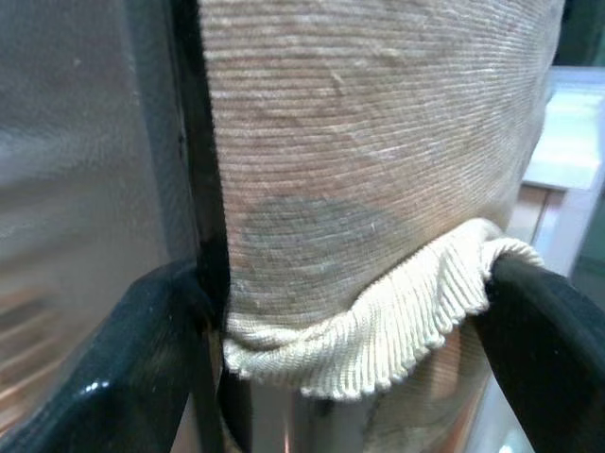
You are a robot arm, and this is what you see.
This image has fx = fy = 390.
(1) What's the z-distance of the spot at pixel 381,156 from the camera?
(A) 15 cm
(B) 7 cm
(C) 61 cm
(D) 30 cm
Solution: (B)
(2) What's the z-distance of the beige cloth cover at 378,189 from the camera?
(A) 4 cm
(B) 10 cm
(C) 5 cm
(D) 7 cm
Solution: (D)
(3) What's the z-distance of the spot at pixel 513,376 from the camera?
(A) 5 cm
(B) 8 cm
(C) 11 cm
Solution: (B)
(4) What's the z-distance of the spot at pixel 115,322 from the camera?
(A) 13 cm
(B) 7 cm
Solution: (B)
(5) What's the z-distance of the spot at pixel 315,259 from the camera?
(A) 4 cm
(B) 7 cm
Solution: (B)
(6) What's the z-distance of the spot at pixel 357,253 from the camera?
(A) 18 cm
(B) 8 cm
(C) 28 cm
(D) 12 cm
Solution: (B)
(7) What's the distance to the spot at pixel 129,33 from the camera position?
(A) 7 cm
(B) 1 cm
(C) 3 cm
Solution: (A)
